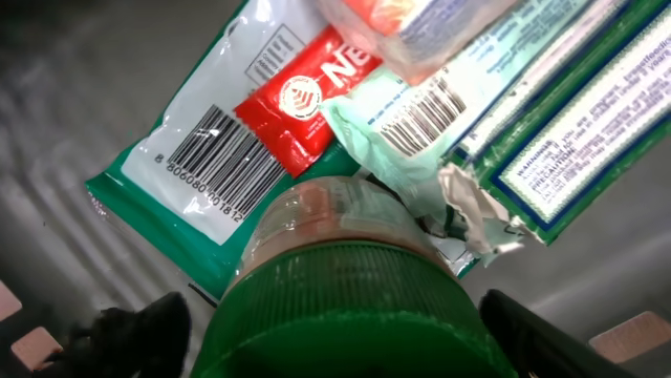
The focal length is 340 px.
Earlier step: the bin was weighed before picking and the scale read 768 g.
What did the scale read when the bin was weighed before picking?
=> The scale read 768 g.
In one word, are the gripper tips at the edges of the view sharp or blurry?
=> Blurry
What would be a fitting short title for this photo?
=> Packaged items in a grey bin
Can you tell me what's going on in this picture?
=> A close-up view from above shows a container with a green lid near dark gripper fingers, with several colourful packets lying on a grey surface behind it.
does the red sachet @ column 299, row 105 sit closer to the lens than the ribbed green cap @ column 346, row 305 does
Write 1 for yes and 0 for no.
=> 0
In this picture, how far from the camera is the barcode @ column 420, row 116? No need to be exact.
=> About 100 millimetres.
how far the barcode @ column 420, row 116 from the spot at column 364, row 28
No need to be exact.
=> About 30 millimetres.
